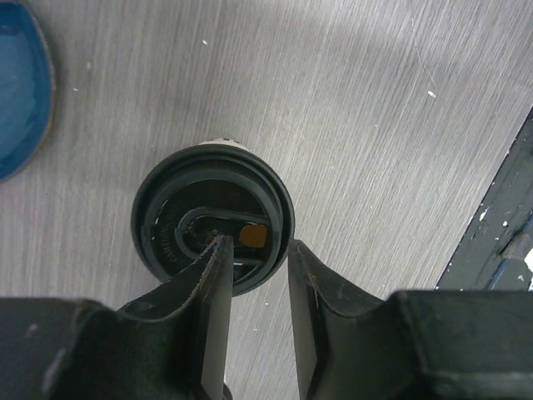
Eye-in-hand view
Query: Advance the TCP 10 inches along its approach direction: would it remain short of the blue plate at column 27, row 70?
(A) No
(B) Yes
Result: (A)
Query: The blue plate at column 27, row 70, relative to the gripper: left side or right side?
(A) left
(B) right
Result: (A)
